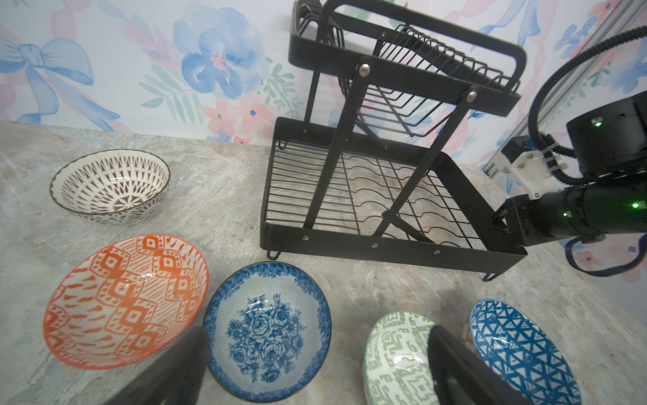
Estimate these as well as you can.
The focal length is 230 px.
Q: Where is the red-orange patterned bowl seen at (125,301) relative to the dark blue geometric bowl seen at (518,350) in the image, left or right?
A: Left
Q: Which side of the image would the dark blue geometric bowl seen at (518,350) move toward on its way to the grey-green patterned bowl seen at (395,358), the left or the right?
A: Left
